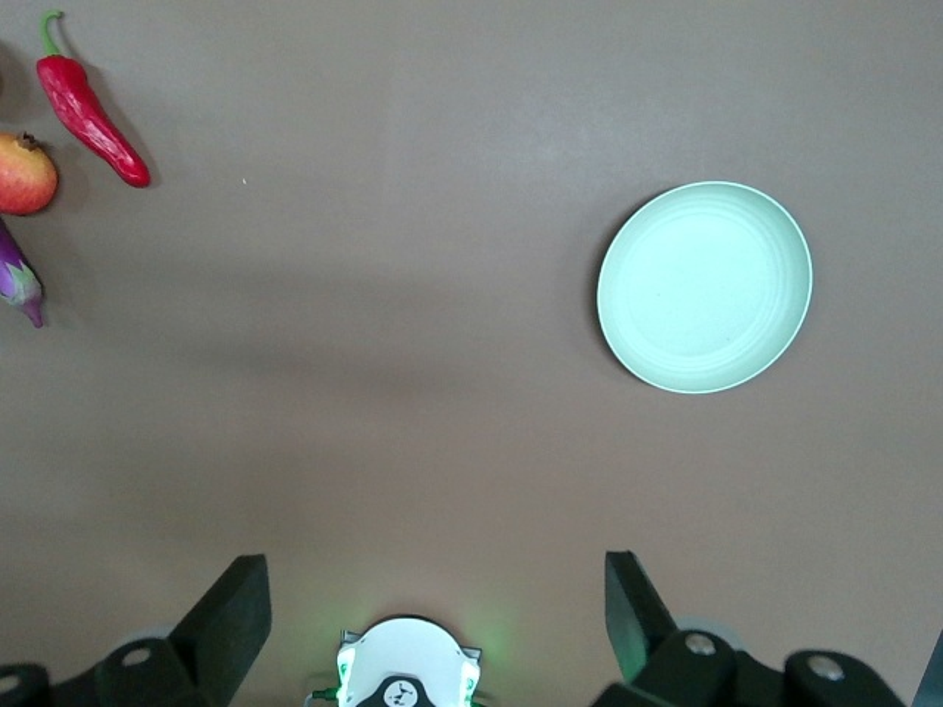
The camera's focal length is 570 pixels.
Q1. The pale green plate width?
A1. 226mm

